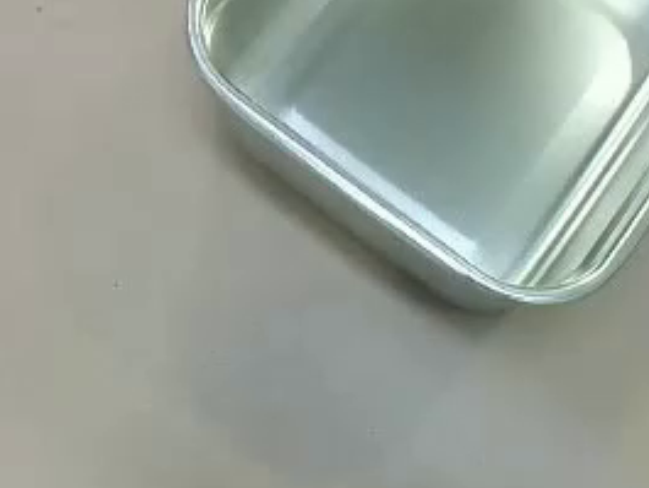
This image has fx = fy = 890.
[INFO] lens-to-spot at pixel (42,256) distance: 25.0 centimeters
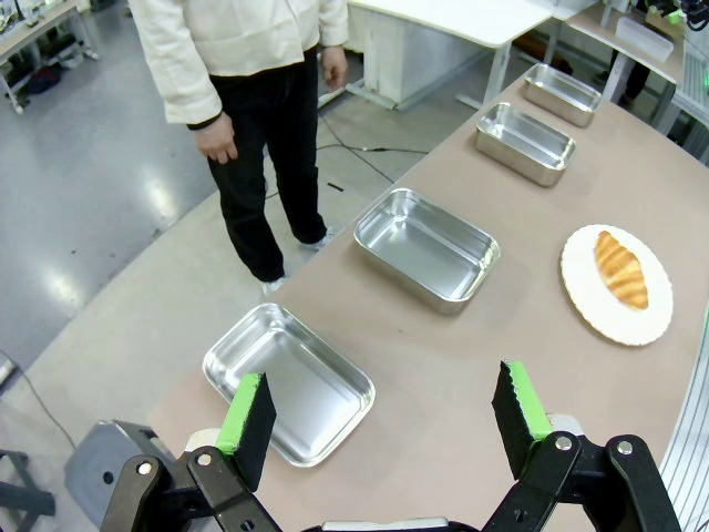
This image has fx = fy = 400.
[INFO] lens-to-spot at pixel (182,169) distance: 201.5 centimeters
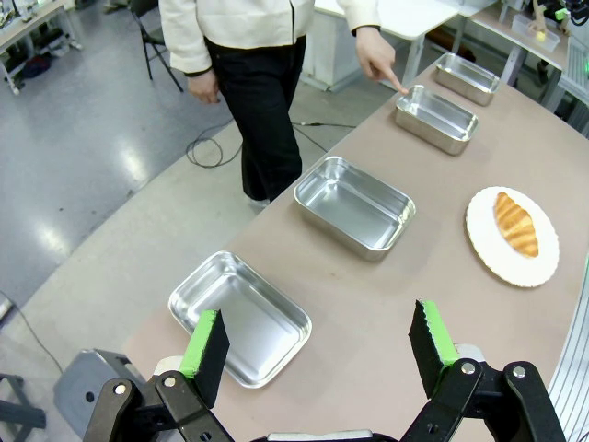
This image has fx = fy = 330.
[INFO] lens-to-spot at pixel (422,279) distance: 51.4 centimeters
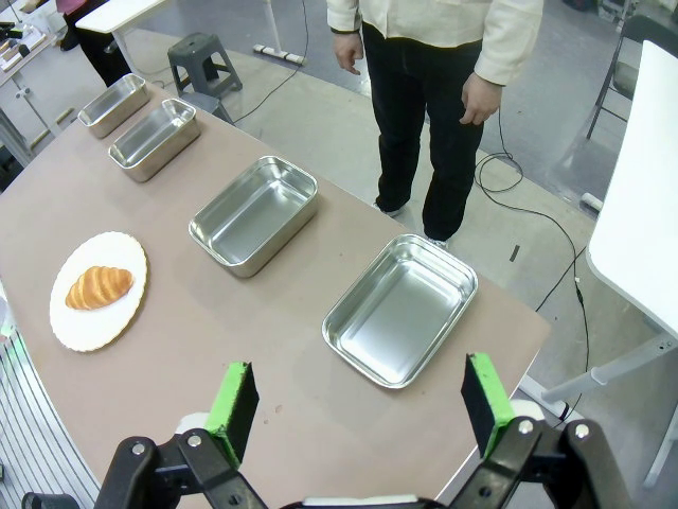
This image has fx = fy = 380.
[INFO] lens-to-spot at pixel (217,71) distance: 230.4 centimeters
